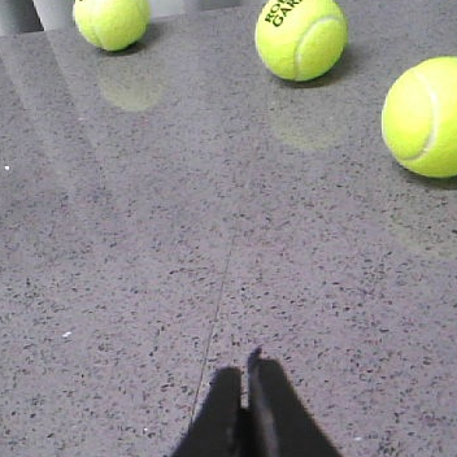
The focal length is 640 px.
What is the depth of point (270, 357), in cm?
29.7
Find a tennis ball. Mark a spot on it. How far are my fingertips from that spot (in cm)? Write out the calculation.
Where the fingertips would meet: pixel (253, 412), depth ≈ 11.7 cm
Tennis ball: pixel (444, 108), depth ≈ 33.4 cm
Ahead = object depth − fingertip depth = 33.4 − 11.7 = 21.7 cm
Right of the fingertips ≈ 10.5 cm
Down from the fingertips ≈ -9.9 cm
Straight-line distance = √(ahead² + right² + down²) = √(21.7² + 10.5² + (-9.9)²) = 26.1 cm
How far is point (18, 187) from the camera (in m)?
0.453
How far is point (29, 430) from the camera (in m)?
0.292
